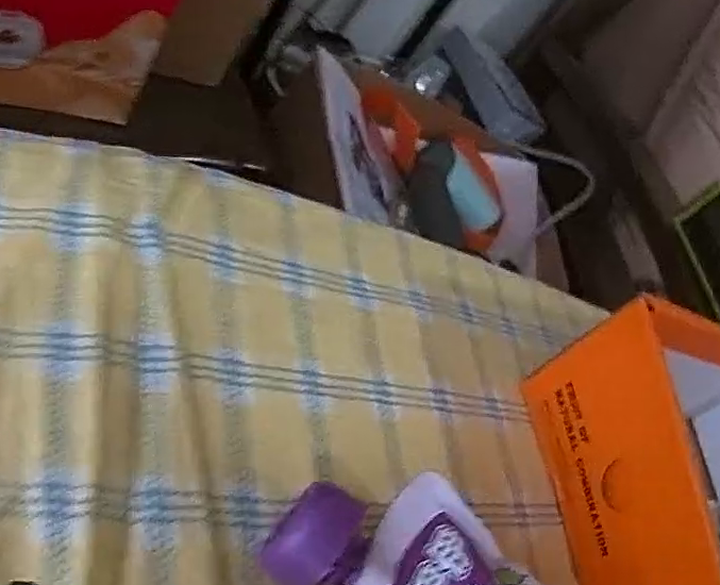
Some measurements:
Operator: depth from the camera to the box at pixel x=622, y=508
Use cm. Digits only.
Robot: 23.0
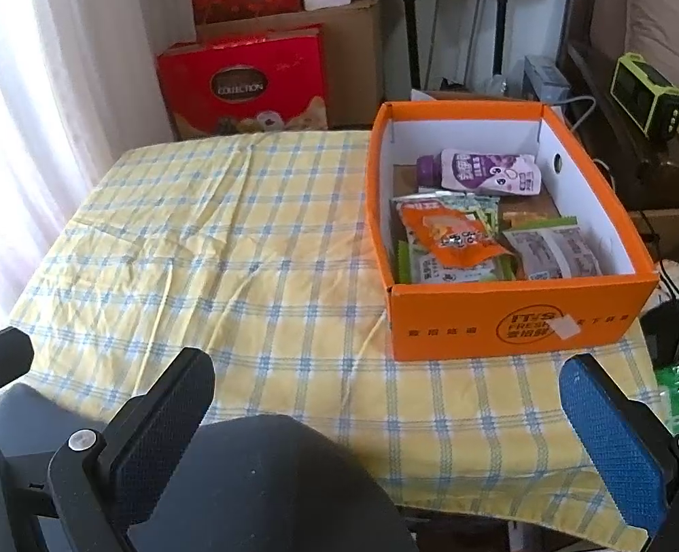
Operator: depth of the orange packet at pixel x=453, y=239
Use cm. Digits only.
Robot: 27.4
